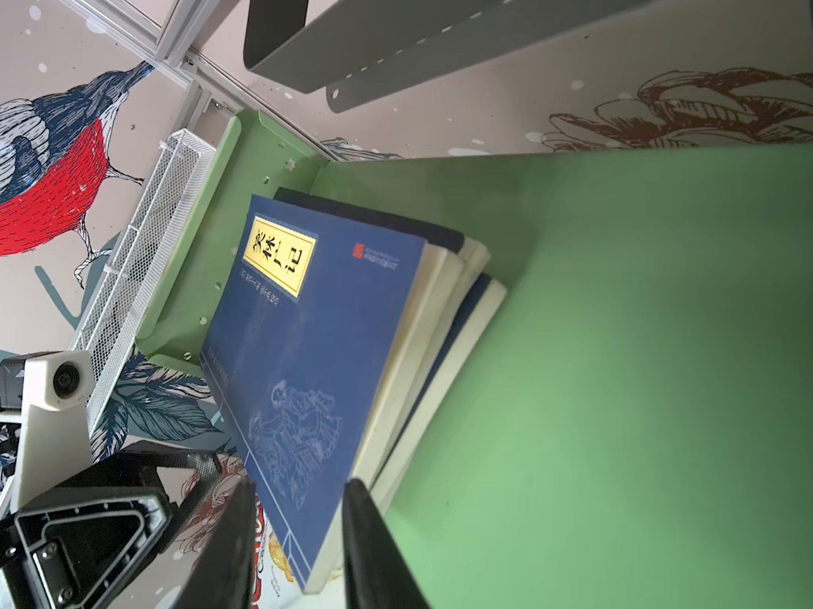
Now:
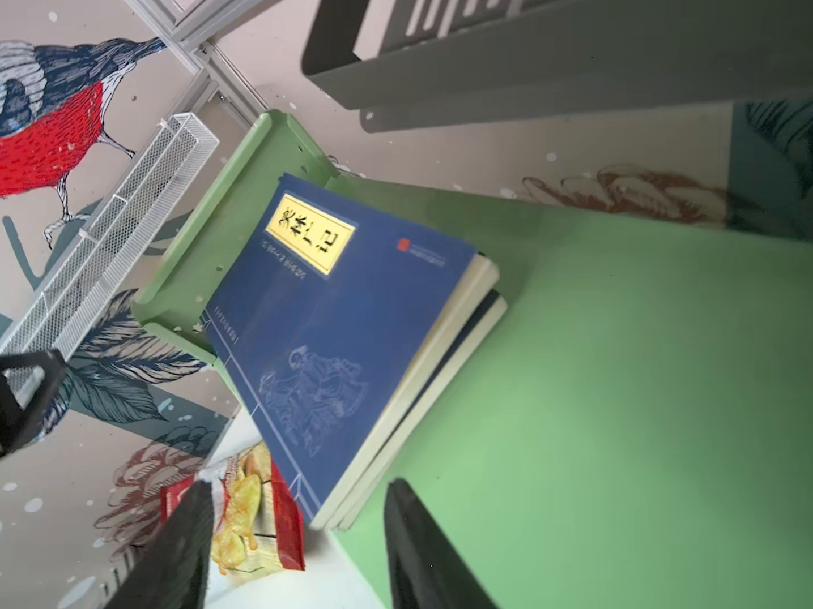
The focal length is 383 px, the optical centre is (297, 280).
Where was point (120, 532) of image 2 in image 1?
[196, 542]
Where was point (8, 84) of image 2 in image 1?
[15, 142]
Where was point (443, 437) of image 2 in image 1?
[449, 454]
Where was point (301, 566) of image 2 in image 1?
hidden
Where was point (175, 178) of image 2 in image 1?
[184, 196]
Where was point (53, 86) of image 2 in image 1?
[56, 134]
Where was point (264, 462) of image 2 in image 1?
hidden
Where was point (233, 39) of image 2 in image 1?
[214, 42]
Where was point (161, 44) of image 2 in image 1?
[149, 67]
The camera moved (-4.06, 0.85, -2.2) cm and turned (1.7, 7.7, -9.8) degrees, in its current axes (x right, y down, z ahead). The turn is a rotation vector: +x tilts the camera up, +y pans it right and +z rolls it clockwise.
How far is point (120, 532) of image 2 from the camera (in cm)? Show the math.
Match in image 1: (196, 542)
Lens distortion: small, but non-square pixels can throw off triangulation
Depth by eye ≈ 70.2 cm
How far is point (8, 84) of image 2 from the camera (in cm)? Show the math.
Match in image 1: (15, 142)
Lens distortion: small, but non-square pixels can throw off triangulation
Depth by eye ≈ 48.3 cm
